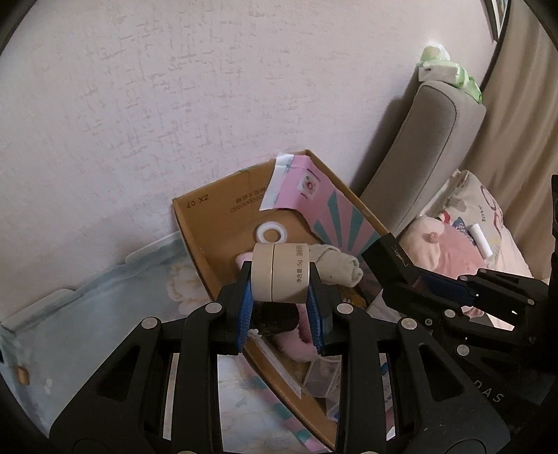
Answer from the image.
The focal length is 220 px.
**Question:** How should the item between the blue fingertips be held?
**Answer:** Grip it gently but firmly on both sides so it doesn't slip or get crushed.

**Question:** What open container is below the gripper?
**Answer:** Box

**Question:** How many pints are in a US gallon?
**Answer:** Eight pints

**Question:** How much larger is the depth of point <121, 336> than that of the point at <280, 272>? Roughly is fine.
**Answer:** About 74 millimeters.

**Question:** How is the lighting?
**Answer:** The scene is evenly lit with soft, fairly bright light.

